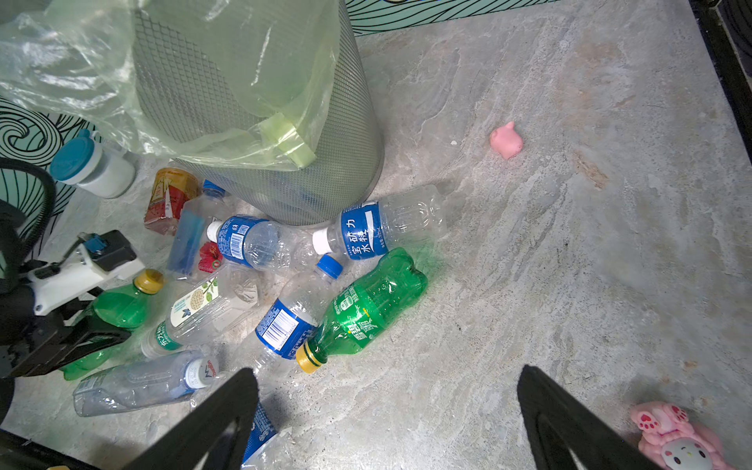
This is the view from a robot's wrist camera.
Query: I'd like the distance from the camera to the small pink toy.
Result: 33.7 centimetres
Query: The small pink toy sits on which side of the fingers, left or right?
Result: Right
Query: How distant is the bin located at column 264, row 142 from the gripper fingertips?
Result: 18.9 centimetres
